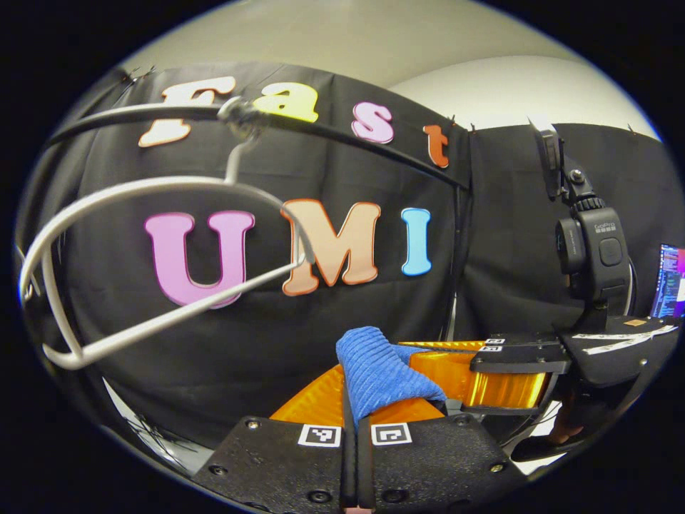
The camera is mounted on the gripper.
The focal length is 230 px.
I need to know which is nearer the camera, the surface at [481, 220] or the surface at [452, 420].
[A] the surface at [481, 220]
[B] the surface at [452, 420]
B
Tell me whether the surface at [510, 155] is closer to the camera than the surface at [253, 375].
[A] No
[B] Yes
A
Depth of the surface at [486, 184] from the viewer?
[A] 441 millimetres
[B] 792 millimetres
B
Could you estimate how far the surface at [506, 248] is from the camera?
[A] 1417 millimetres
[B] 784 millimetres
B
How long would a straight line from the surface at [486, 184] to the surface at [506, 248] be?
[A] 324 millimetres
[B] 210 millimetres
A
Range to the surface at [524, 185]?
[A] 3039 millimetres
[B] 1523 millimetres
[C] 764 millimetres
C
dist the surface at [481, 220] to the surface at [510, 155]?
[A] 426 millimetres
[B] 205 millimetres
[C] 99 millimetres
A
